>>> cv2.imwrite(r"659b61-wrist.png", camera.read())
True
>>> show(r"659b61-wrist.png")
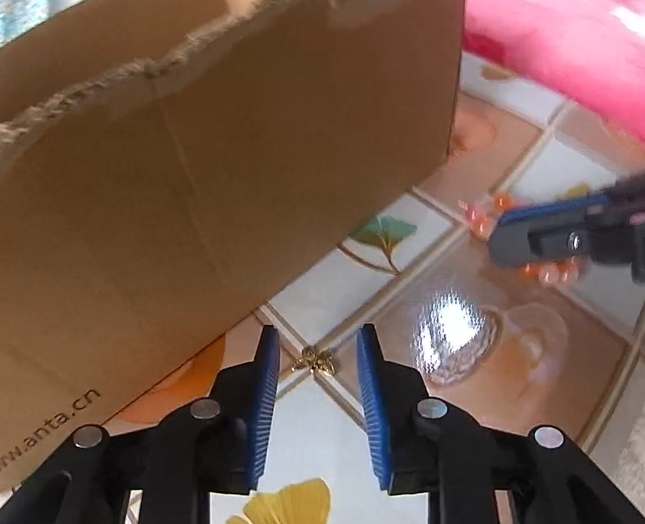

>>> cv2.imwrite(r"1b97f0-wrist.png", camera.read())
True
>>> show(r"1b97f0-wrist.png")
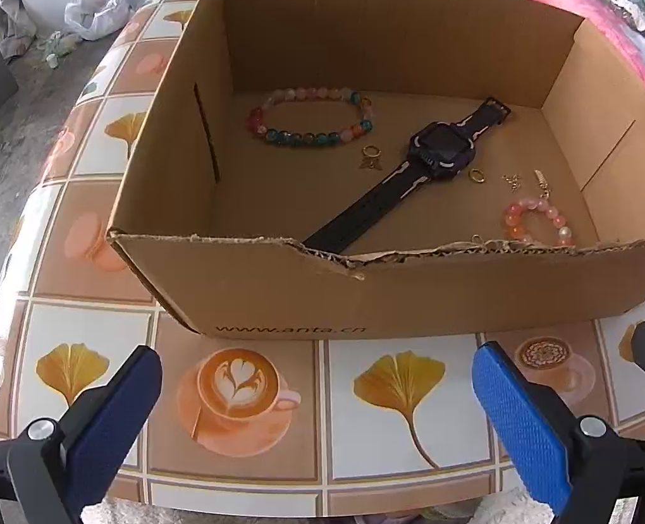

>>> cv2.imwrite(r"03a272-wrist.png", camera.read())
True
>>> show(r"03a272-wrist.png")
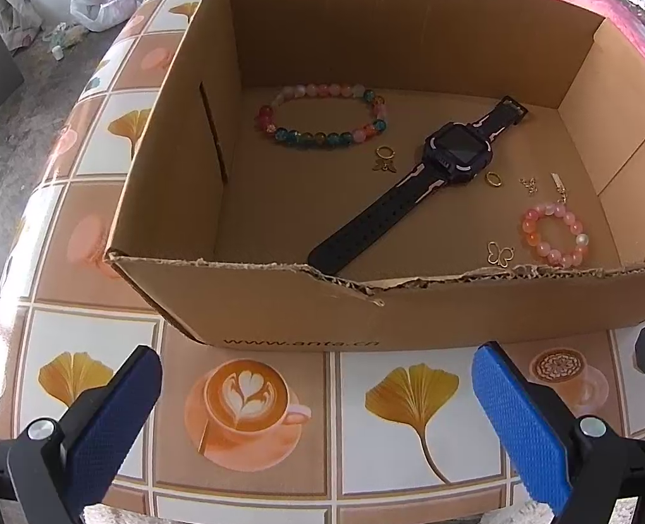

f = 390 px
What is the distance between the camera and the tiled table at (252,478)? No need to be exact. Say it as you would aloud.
One hundred seventy-six millimetres.
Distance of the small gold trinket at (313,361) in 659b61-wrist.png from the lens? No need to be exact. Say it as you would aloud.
One hundred forty-four millimetres.
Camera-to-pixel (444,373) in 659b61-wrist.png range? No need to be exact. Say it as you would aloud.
One hundred thirty-four millimetres.
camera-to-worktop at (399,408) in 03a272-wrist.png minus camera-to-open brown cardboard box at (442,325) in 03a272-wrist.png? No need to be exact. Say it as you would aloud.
Forty-one millimetres.
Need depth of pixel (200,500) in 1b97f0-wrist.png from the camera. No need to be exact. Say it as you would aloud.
One hundred seventy-one millimetres.
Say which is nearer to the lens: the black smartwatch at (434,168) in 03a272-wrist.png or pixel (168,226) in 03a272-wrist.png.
Pixel (168,226) in 03a272-wrist.png.
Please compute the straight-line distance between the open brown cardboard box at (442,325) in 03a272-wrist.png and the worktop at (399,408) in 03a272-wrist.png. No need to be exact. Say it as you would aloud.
Sixty-seven millimetres.
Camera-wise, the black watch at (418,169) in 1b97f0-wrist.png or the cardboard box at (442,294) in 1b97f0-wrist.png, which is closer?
The cardboard box.
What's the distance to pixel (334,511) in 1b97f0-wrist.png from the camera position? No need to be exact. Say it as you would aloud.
One hundred seventy-three millimetres.
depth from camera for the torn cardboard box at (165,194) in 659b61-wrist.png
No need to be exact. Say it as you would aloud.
Ninety-six millimetres.
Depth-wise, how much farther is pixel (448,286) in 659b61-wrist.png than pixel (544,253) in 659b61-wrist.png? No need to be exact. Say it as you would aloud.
Twenty-three millimetres.
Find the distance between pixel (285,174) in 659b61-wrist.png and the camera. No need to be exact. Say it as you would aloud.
One hundred twenty-four millimetres.
